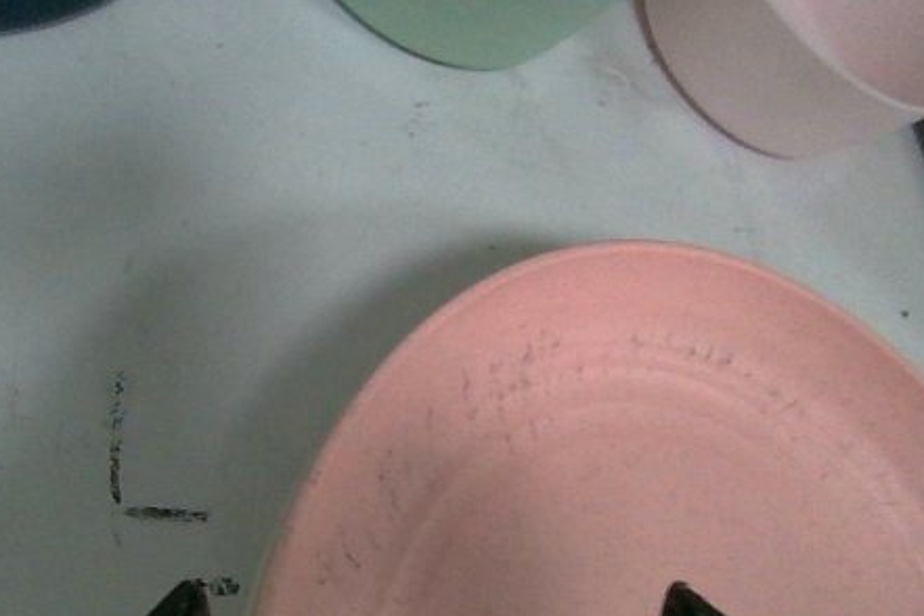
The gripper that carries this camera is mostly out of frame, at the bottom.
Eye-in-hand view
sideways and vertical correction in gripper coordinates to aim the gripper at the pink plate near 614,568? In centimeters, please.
right 5.5 / down 5.9
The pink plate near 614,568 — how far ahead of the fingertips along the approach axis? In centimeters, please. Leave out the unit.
7.2
